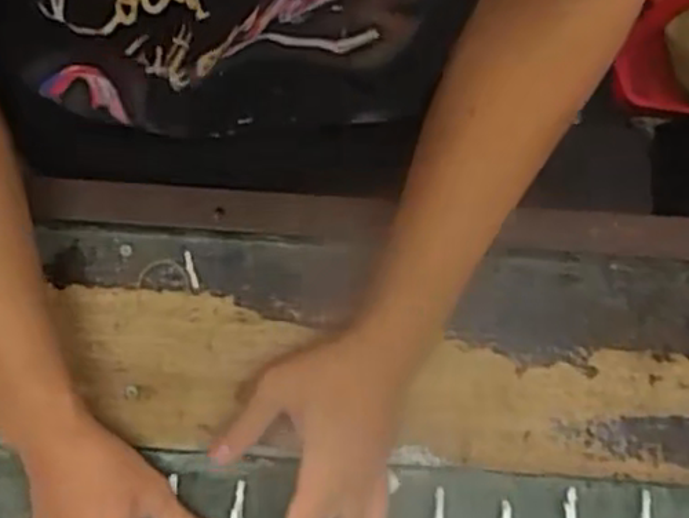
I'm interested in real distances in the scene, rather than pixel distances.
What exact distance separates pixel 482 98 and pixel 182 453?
295mm

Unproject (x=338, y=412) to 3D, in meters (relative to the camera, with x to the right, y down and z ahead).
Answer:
(-0.004, 0.089, 0.505)

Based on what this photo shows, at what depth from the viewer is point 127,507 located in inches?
19.42

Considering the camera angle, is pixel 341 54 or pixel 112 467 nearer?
pixel 341 54

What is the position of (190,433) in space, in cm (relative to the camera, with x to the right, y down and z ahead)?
(-10.1, 11.5, 56.6)

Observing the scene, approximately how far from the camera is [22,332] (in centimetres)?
48.7

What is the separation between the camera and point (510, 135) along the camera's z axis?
0.453m

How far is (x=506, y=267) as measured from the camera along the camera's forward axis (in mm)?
601

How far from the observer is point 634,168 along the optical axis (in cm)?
161.4

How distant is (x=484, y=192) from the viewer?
1.539 feet

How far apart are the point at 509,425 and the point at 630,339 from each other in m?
0.100

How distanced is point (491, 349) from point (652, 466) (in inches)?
4.95

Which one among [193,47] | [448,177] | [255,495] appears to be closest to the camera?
[193,47]

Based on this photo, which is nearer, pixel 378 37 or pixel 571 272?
pixel 378 37

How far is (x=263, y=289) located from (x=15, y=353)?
0.169 metres

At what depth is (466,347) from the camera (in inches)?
23.38

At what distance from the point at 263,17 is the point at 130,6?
0.195ft

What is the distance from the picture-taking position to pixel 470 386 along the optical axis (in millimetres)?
590

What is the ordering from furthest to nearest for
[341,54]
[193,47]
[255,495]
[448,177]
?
[255,495], [448,177], [341,54], [193,47]

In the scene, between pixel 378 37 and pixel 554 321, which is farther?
pixel 554 321

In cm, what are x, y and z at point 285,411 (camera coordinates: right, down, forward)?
(-3.5, 9.1, 51.6)

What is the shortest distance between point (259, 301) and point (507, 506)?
20.6 centimetres

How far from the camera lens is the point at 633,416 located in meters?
0.591
